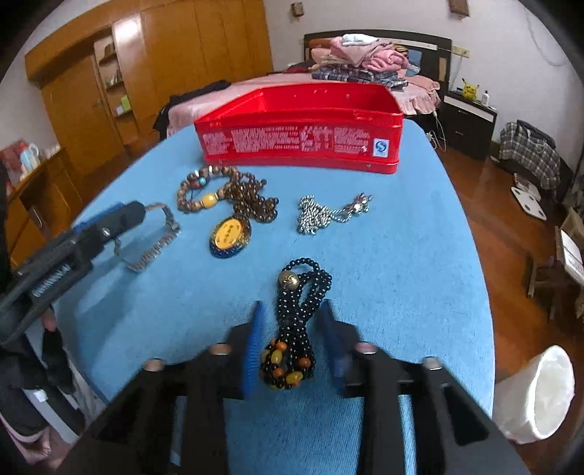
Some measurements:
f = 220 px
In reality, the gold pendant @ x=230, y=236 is 3.9 centimetres wide.
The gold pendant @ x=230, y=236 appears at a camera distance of 16.5 centimetres.
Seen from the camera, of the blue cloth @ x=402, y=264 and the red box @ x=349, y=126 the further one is the red box.
